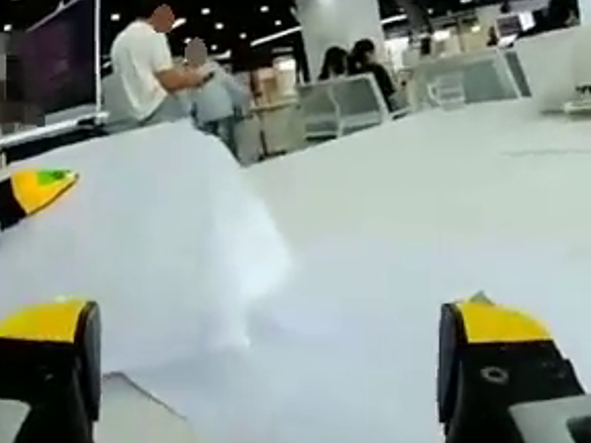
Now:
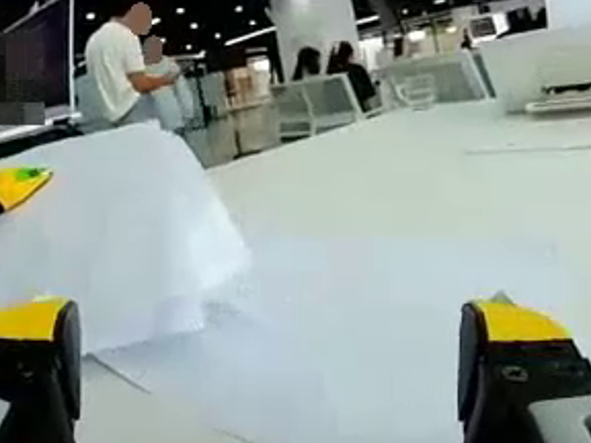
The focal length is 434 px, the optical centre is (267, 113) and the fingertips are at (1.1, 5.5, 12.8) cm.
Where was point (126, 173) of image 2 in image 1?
[156, 173]
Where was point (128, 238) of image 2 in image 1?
[160, 247]
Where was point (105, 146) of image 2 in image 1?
[134, 146]
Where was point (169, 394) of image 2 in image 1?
[204, 419]
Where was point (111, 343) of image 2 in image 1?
[143, 362]
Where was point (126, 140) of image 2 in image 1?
[155, 139]
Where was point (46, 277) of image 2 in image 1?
[69, 284]
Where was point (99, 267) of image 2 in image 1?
[127, 274]
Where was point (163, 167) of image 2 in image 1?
[196, 168]
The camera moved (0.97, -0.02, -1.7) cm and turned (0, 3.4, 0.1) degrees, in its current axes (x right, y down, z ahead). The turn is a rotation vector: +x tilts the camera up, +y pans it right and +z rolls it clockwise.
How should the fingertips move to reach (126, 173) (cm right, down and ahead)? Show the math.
Match in image 1: (156, 173)
Lens distortion: small
With the camera's turn undone = (156, 173) rotated by (0, -3.4, -0.1) degrees = (128, 174)
Shift in x = 128 - 126 = 2 px, too small to triangulate
Depth ≈ 28.8 cm
Right of the camera ≈ -9.8 cm
Down from the camera ≈ 4.1 cm
Offset = (right, down, depth) - fingertips = (-9.8, 4.1, 28.8) - (1.1, 5.5, 12.8) = (-10.9, -1.4, 16.0) cm
Would the fingertips close on that exact spot? no
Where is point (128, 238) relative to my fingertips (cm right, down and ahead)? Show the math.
Match in image 1: (160, 247)
Lens distortion: too large to triangulate
Depth ≈ 23.3 cm
Right of the camera ≈ -8.0 cm
Down from the camera ≈ 7.2 cm
Offset = (right, down, depth) - fingertips = (-8.0, 7.2, 23.3) - (1.1, 5.5, 12.8) = (-9.1, 1.7, 10.5) cm
Would the fingertips close on that exact spot? no
